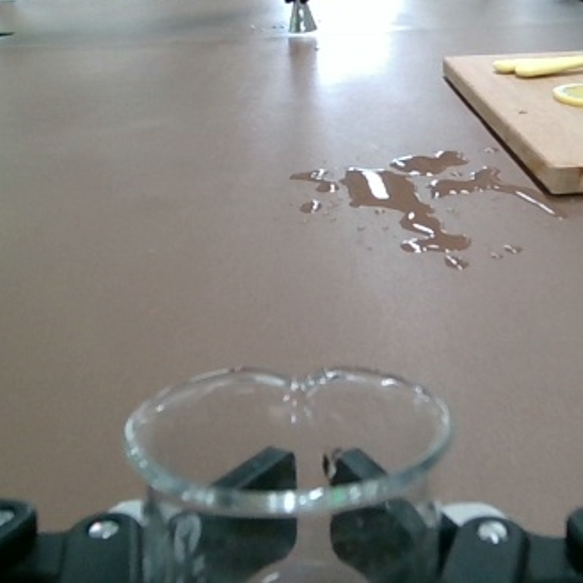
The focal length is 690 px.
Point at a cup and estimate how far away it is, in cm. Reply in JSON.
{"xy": [292, 514], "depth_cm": 10.5}
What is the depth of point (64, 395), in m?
0.247
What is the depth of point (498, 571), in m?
0.102
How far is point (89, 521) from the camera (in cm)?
11.5
